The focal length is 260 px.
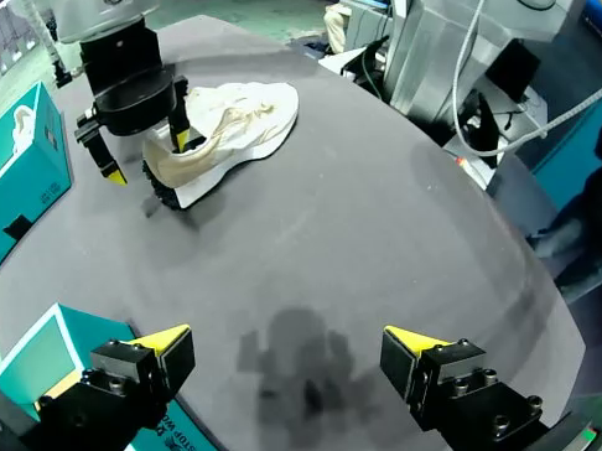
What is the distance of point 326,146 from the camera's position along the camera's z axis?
0.434 metres

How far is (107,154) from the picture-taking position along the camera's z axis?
223 millimetres

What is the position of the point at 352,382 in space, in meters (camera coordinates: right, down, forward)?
(0.064, 0.192, 0.277)

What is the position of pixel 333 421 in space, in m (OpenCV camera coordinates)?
(0.041, 0.238, 0.252)

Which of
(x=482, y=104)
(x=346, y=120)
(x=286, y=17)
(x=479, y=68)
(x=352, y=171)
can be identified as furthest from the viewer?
(x=286, y=17)

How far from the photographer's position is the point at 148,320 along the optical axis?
285 mm

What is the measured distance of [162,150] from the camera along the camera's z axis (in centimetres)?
28.3

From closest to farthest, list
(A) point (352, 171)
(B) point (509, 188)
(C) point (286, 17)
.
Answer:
1. (A) point (352, 171)
2. (B) point (509, 188)
3. (C) point (286, 17)

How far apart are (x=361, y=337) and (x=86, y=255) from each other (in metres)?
0.428

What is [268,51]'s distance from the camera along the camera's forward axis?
58.3cm

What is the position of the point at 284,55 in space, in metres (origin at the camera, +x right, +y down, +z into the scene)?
(-0.042, -0.442, 0.576)

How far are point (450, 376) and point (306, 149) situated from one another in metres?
0.406

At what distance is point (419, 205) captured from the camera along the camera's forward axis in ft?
1.307

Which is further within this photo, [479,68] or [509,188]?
[509,188]

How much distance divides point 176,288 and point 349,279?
229 mm

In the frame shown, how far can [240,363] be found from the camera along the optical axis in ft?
0.909

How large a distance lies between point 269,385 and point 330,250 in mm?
192

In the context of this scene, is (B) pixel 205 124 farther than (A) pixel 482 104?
No

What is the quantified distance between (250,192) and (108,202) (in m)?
0.252

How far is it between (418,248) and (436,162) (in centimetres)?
19.5

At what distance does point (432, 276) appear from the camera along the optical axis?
0.346 metres

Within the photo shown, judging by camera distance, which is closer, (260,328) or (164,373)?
(164,373)

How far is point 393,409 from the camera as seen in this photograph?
26.1 centimetres
